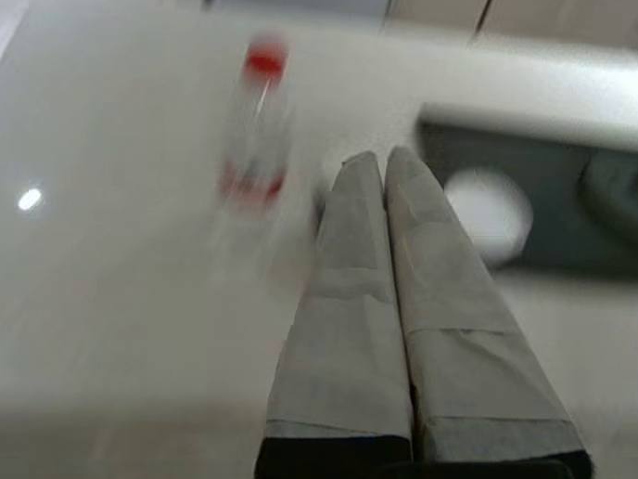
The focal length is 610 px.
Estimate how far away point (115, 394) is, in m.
0.48
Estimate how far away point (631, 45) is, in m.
1.87
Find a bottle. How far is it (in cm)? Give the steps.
Pixel: (248, 181)
Opposite edges: (224, 144), (288, 153)
Apparent size = √((288 - 224)² + (153 - 144)²) = 65 px
True size ≈ 5.5 cm
Depth = focal length × true size / apparent size = 610 × 5.5 / 65 = 51.6 cm
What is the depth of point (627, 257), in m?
0.68
